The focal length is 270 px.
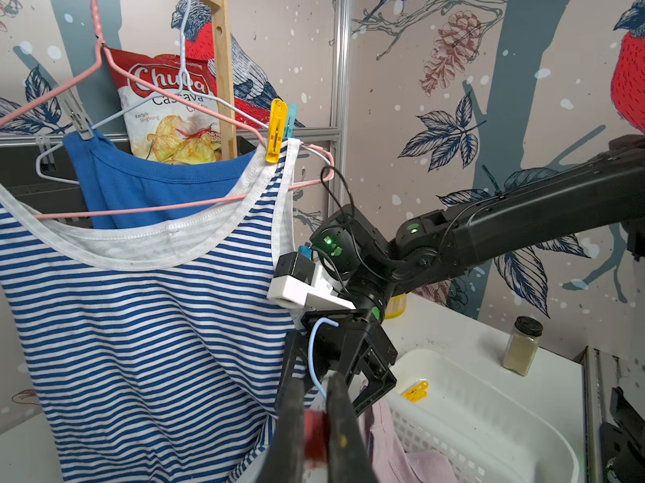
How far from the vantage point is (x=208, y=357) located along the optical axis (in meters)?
0.32

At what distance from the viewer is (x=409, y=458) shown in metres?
0.35

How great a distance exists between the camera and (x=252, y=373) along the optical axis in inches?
12.02

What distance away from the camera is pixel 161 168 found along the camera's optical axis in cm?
33.9

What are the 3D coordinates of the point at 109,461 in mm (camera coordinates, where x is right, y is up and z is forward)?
(-259, -249, 318)

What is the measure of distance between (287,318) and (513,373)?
54.8cm

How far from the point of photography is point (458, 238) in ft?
0.98

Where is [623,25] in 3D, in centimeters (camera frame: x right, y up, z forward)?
(52.6, 35.6, 49.9)

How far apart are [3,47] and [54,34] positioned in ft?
0.22

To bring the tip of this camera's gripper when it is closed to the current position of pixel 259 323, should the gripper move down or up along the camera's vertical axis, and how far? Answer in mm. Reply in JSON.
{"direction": "down", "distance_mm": 36}

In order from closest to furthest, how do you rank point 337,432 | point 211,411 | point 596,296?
point 337,432 < point 211,411 < point 596,296

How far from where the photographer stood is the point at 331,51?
2.662ft

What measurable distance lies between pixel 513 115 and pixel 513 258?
31.9 cm

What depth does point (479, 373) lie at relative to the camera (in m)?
0.58

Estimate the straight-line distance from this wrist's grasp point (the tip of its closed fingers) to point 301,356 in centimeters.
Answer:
21.5

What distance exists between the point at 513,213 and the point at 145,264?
1.262 feet

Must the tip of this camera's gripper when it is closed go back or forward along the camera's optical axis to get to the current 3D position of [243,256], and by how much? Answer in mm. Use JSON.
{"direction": "forward", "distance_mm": 192}

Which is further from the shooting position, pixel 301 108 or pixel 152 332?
pixel 301 108

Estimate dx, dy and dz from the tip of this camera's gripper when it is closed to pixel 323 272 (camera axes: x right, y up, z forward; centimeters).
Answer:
(0.5, 1.8, 19.2)

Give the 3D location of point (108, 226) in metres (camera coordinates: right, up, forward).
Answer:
(-0.279, 0.019, 0.337)

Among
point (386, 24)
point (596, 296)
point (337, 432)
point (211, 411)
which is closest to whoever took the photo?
point (337, 432)

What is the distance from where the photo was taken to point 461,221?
0.30 meters

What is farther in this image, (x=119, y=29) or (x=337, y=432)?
(x=119, y=29)

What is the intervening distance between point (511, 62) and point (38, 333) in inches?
35.40

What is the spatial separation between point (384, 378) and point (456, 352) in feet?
1.48

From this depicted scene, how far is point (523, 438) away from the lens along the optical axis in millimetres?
447
